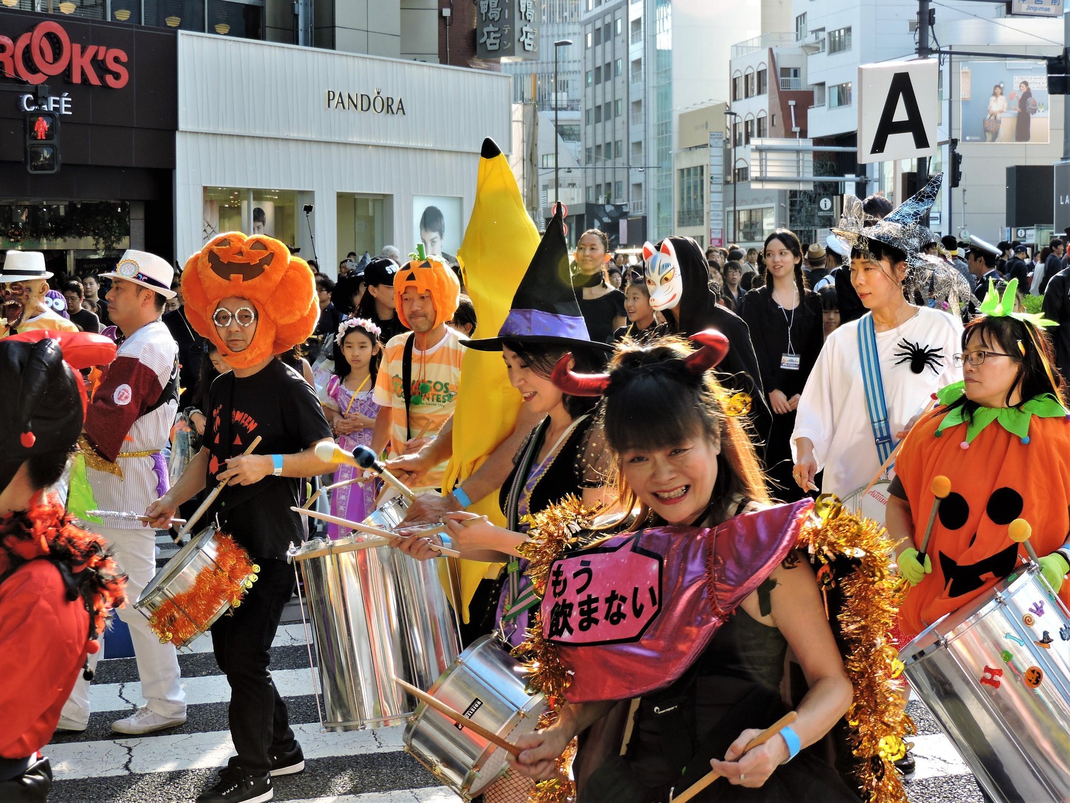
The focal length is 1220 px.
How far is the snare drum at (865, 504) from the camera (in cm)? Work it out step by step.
Endpoints: (842, 500), (887, 500)
Actual size ≈ 18.9 cm
Size in pixels = 887 - 842 = 45 px
Distance from the camera = focal length * actual size / size in pixels = 1220 * 18.9 / 45 = 512.4 cm
